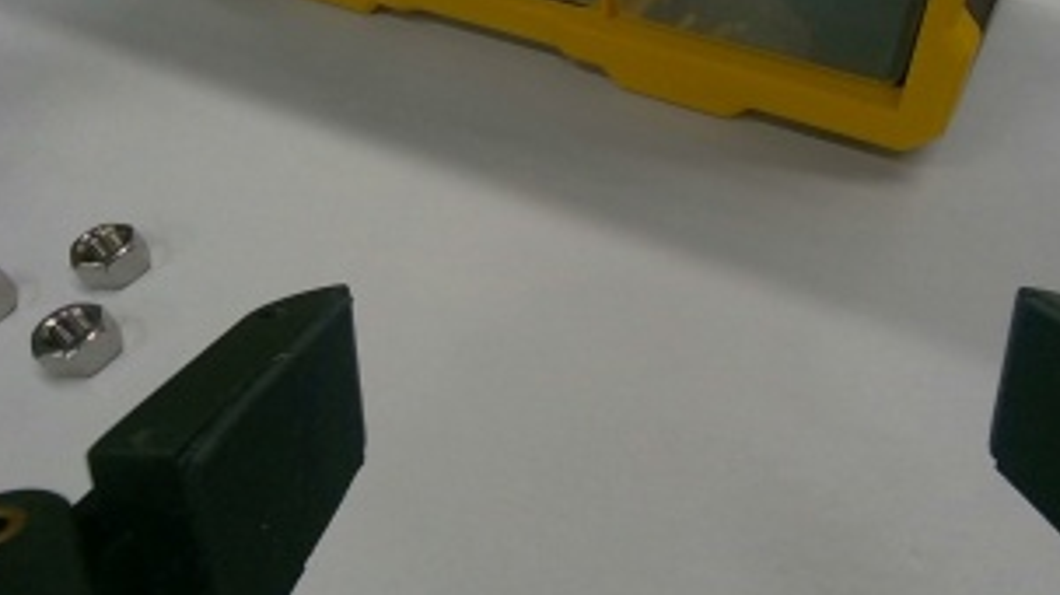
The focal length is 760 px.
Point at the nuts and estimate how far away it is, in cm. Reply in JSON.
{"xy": [78, 337], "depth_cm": 22.7}
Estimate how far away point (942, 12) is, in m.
0.23
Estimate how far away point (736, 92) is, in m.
0.29
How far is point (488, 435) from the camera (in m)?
0.21
